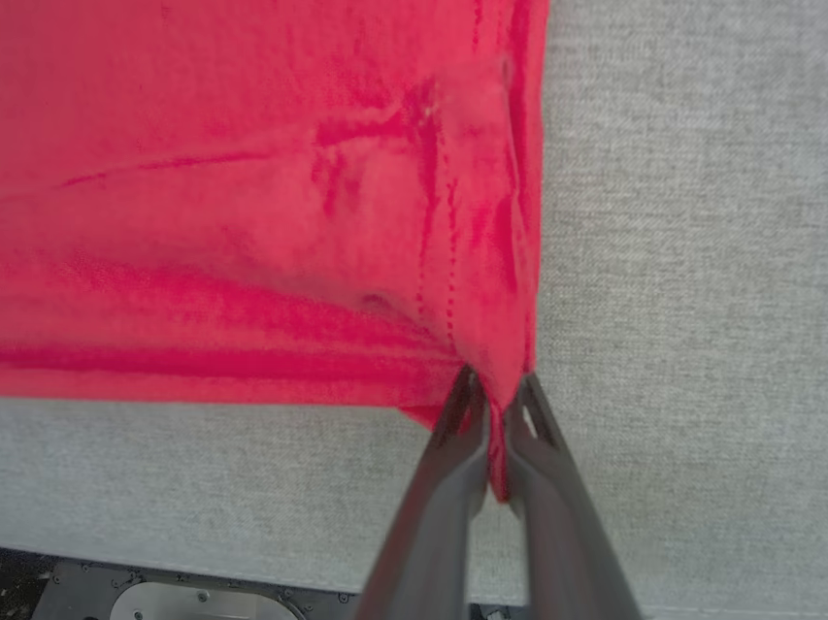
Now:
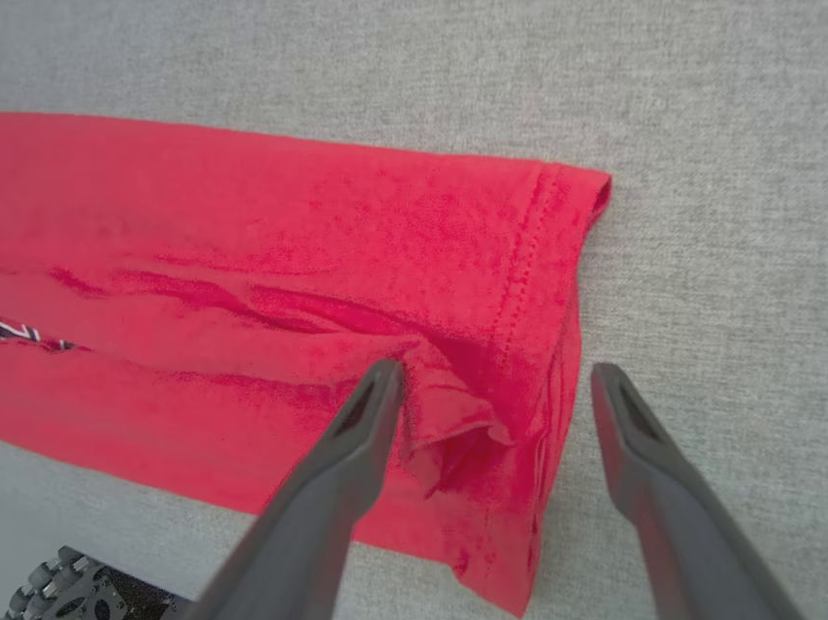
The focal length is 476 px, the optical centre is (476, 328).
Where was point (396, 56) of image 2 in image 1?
out of view
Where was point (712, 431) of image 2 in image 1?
[689, 249]
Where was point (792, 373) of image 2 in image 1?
[769, 177]
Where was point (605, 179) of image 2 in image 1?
out of view
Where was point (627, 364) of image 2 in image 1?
[598, 182]
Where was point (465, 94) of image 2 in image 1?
out of view
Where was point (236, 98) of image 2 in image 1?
out of view
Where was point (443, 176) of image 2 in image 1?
out of view
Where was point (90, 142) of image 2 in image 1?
out of view
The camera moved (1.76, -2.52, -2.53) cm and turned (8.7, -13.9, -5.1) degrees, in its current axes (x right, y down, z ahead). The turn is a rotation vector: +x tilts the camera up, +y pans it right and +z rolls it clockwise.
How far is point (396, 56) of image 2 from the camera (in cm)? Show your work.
Same point in image 1: out of view, so can't triangulate
Depth by eye ≈ 16.0 cm
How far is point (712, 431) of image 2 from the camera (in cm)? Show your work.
Same point in image 1: (689, 249)
Lens distortion: small
Corrected for the turn = (689, 249) rotated by (-8.7, 13.9, 5.1) degrees = (848, 343)
Shift in x = 848 - 712 = 136 px
Pixels from centre = 848 - 476 = 372 px
Depth = (focal length · move right - pixels from centre · move ahead) / shift = (476 · 1.76 - 372 · (-2.53)) / 136 = (837.76 - (-941.16)) / 136 = 1778.92 / 136 = 13.1 cm
